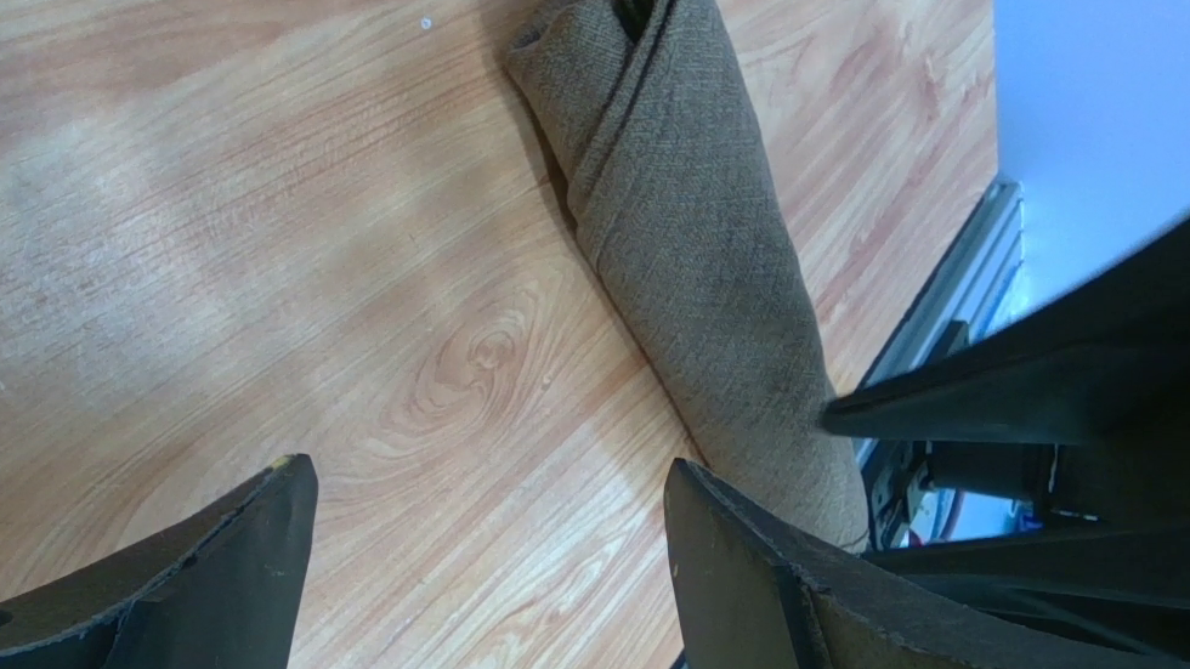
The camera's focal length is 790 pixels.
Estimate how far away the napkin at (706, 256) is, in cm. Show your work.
Real span ≈ 6.4 cm
Opposite edges: (606, 293), (785, 227)
Span in pixels = sqrt((785 - 606)^2 + (293 - 227)^2) = 191 px
Depth = focal length * real span / span in pixels = 790 * 6.4 / 191 = 26.5 cm
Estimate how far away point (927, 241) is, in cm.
50.1
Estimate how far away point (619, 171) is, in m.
0.223
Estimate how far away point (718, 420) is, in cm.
28.1
